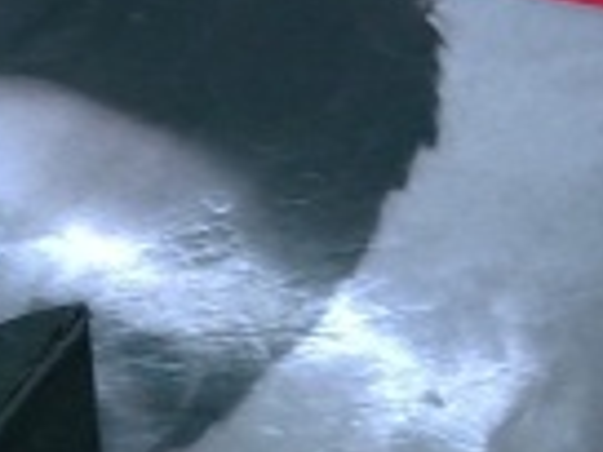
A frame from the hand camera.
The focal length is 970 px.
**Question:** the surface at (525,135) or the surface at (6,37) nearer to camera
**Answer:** The surface at (525,135), by the look of it.

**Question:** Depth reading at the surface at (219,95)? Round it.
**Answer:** Around 5 inches.

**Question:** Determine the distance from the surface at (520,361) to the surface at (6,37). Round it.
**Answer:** The distance is about 3 inches.

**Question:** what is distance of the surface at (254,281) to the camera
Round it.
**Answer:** 5 inches, roughly.

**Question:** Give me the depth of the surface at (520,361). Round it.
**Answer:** That's 4 inches.

